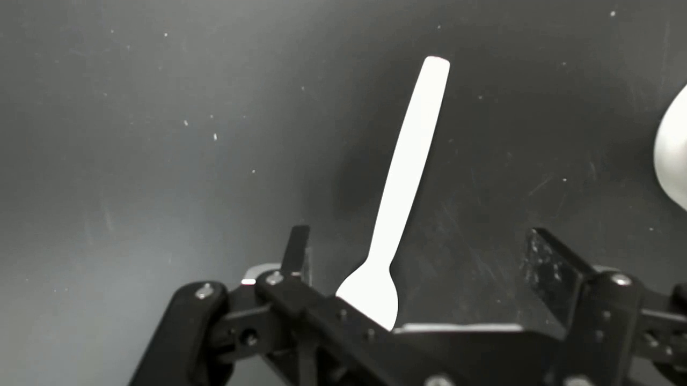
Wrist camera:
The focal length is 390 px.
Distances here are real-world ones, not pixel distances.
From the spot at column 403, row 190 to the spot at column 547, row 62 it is 7.6 cm.
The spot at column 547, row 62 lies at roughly 15.5 cm from the camera.
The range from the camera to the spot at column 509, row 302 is 19.6 cm.
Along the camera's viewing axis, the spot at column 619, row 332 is 8.7 cm out.
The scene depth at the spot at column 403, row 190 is 17.4 cm.
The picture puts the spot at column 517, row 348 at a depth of 9.0 cm.
